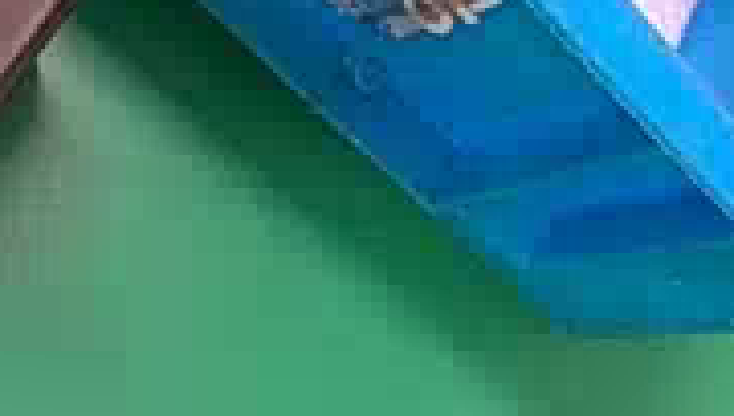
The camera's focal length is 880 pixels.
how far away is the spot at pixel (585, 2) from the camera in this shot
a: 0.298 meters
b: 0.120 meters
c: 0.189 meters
c
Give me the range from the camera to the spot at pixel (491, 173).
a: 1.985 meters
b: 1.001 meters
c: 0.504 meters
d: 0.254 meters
d
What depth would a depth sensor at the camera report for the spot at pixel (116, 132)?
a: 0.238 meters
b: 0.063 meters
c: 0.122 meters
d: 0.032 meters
a
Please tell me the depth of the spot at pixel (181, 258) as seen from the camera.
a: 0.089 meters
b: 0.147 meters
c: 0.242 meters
c
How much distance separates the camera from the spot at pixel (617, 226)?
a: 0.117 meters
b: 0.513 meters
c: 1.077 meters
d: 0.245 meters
d
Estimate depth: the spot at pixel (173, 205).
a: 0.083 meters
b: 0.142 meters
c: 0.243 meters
c
